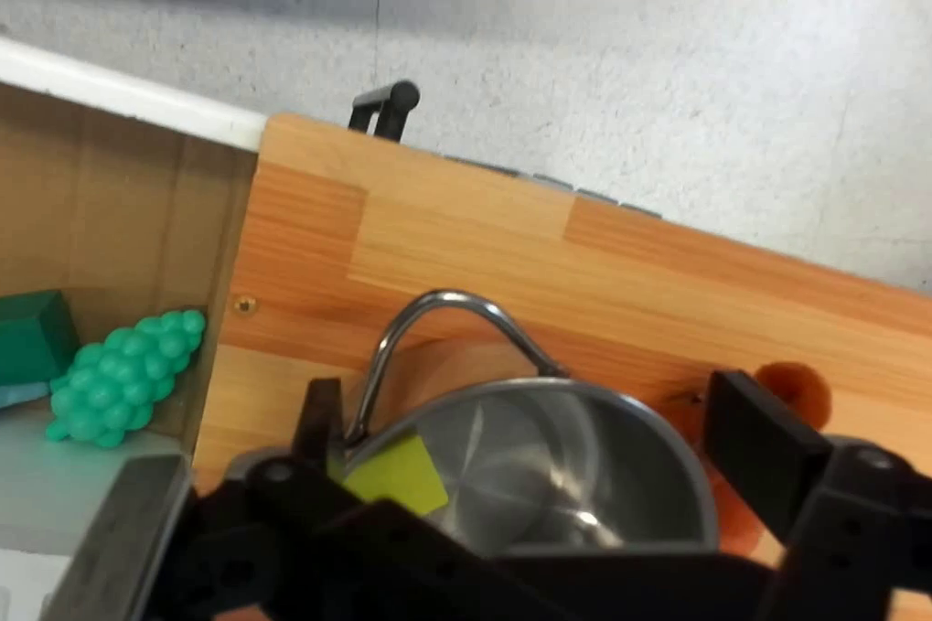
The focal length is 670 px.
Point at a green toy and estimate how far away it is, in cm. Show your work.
Position in the image: (118, 380)
Edge pixels: (70, 436), (177, 311)
Apparent size = √((177 - 70)² + (436 - 311)²) = 165 px
Actual size ≈ 7.0 cm
Depth = focal length × actual size / apparent size = 670 × 7.0 / 165 = 28.4 cm
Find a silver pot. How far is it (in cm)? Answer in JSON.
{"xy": [570, 469], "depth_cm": 22.0}
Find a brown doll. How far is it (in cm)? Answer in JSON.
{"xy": [789, 378], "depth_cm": 21.6}
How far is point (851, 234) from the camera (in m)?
0.927
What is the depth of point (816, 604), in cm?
7.4
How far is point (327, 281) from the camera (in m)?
0.224
